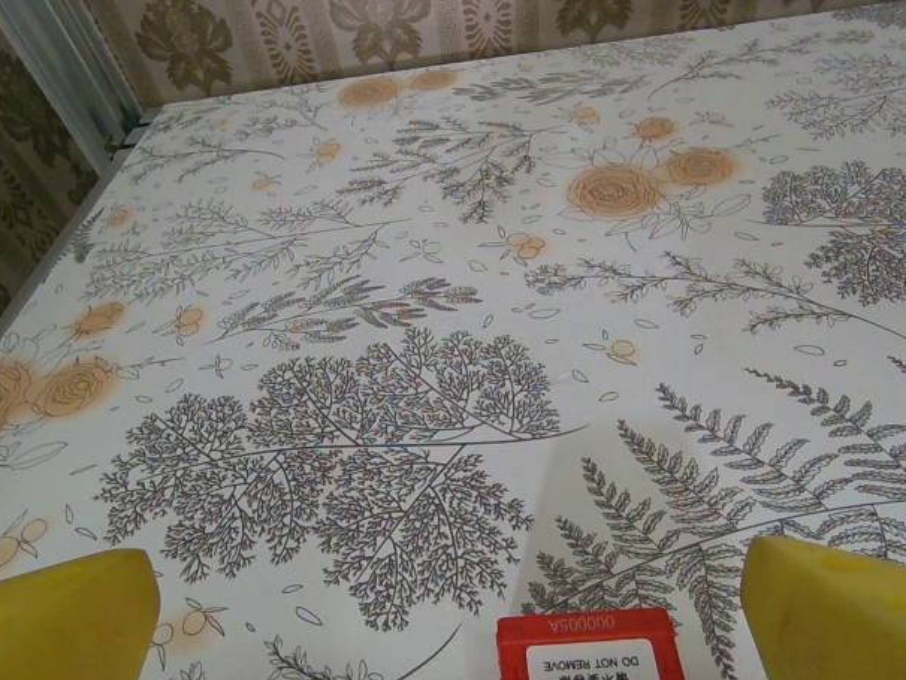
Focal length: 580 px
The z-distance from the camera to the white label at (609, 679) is 12.1 centimeters.
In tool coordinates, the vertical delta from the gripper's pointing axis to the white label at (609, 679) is 4.1 centimeters down.
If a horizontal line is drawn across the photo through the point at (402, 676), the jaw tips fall above it.
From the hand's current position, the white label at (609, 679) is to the right.
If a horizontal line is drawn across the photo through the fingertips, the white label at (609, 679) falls below it.
